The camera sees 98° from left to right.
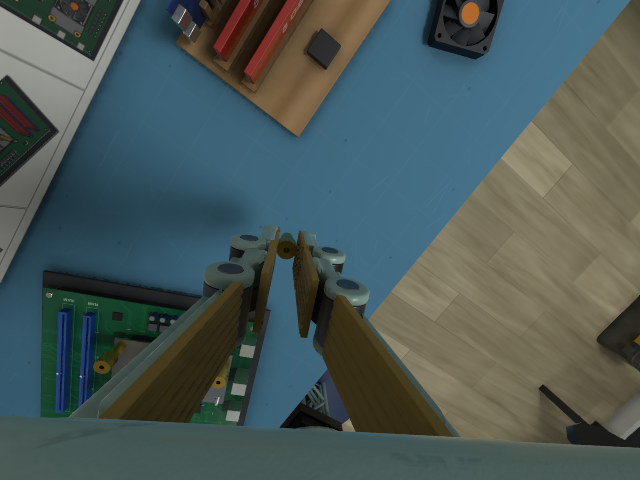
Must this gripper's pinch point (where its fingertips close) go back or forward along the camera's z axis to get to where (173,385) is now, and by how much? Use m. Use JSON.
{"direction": "back", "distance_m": 0.130}

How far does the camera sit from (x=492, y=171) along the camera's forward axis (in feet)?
3.820

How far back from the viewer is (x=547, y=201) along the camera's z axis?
1226 millimetres

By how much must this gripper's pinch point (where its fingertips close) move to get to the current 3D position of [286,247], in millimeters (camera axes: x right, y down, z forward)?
(-4, -6, 30)

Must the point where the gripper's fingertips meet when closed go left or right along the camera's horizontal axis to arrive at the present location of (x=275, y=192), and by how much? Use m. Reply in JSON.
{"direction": "left", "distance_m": 0.026}

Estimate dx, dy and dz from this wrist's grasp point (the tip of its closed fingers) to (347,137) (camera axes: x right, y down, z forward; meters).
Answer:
(0.054, -0.125, 0.109)

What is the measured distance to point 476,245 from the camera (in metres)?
1.250

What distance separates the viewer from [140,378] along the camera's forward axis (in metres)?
0.060

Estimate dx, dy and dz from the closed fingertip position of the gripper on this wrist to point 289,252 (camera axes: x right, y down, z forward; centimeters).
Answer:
(0.0, -0.3, 1.7)

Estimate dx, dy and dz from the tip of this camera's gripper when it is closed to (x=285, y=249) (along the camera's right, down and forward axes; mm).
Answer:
(-4, -5, 25)

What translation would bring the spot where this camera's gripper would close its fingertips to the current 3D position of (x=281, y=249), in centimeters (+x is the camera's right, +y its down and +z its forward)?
(-0.6, -0.5, 1.6)

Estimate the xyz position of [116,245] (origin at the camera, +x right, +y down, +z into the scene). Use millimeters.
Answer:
(-228, 6, 314)

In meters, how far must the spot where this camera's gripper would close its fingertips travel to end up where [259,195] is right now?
0.139

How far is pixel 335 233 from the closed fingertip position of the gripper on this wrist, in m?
0.145

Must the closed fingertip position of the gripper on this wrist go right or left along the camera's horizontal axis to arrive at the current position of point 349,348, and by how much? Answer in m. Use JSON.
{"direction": "right", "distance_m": 0.035}

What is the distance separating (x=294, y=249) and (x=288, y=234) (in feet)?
0.094

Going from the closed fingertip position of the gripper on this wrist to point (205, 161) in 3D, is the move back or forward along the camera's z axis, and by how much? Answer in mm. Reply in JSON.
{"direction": "forward", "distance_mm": 101}

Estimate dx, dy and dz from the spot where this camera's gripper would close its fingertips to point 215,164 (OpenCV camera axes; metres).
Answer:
(-0.089, -0.094, 0.103)

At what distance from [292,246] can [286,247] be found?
0.052 ft
